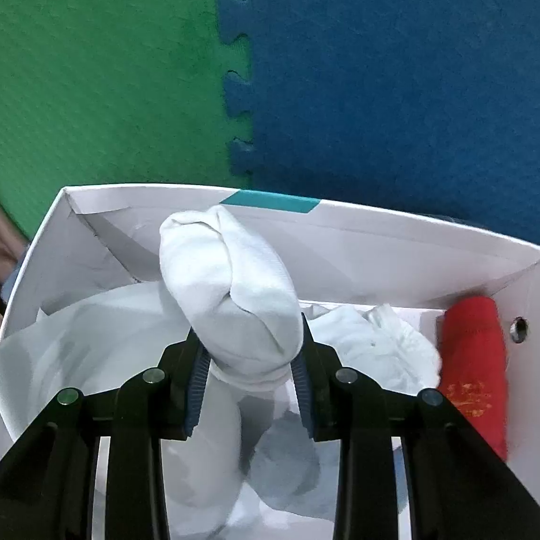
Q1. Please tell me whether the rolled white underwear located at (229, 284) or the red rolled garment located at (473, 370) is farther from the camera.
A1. red rolled garment

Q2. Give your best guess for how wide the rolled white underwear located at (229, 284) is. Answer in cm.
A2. 3.8

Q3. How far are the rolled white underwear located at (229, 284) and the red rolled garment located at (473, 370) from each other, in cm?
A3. 15.9

